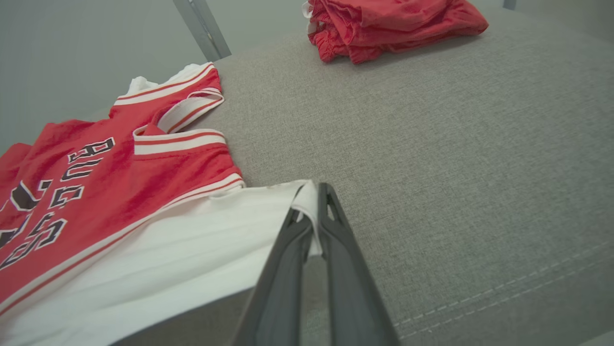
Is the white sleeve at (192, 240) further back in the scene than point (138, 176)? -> no
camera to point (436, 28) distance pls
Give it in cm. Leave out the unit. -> 22.0
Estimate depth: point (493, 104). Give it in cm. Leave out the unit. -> 17.5
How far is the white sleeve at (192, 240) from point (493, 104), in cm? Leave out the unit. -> 23.2
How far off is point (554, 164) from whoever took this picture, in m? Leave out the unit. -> 0.137
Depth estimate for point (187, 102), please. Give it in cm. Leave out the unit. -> 25.7
